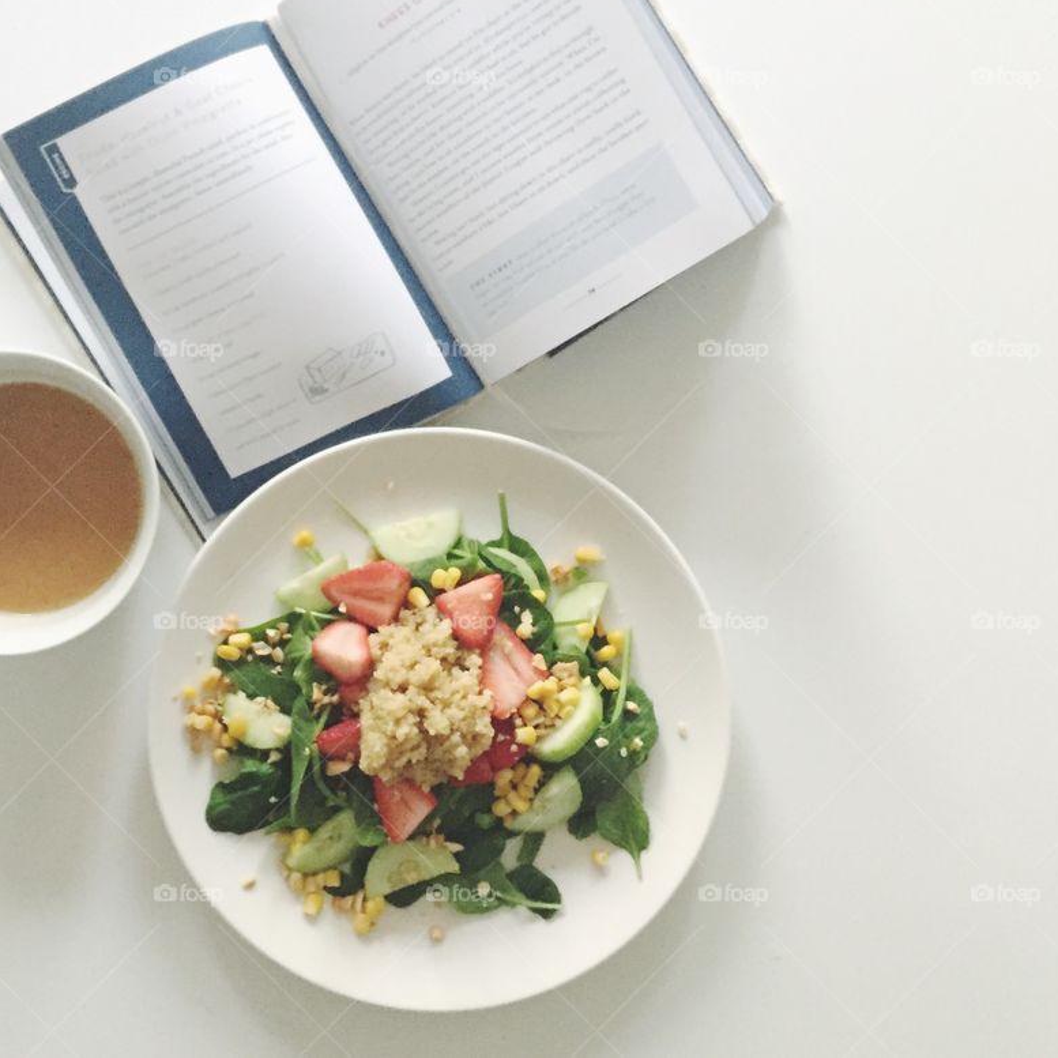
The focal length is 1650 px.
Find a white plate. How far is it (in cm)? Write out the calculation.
Location: (557, 534)
Edge pixels: (443, 432), (459, 1008)
Apparent size = sqrt((459 - 443)**2 + (1008 - 432)**2) = 576 px
True size ~ 26.7 cm
Depth = focal length * true size / apparent size = 1650 * 26.7 / 576 = 76.5 cm
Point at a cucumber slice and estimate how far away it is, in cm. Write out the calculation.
Location: (406, 866)
Edge pixels: (362, 881), (451, 854)
Apparent size = sqrt((451 - 362)**2 + (881 - 854)**2) = 93 px
True size ~ 4.3 cm
Depth = focal length * true size / apparent size = 1650 * 4.3 / 93 = 76.3 cm
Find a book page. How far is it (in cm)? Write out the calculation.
Location: (248, 259)
Edge pixels: (146, 95), (350, 422)
Apparent size = sqrt((350 - 146)**2 + (422 - 95)**2) = 385 px
True size ~ 17.8 cm
Depth = focal length * true size / apparent size = 1650 * 17.8 / 385 = 76.3 cm
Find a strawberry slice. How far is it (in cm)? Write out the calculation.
Location: (507, 670)
Edge pixels: (504, 621), (509, 712)
Apparent size = sqrt((509 - 504)**2 + (712 - 621)**2) = 91 px
True size ~ 4.2 cm
Depth = focal length * true size / apparent size = 1650 * 4.2 / 91 = 76.2 cm
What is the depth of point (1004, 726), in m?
0.816
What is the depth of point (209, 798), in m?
0.765
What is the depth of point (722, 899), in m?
0.808
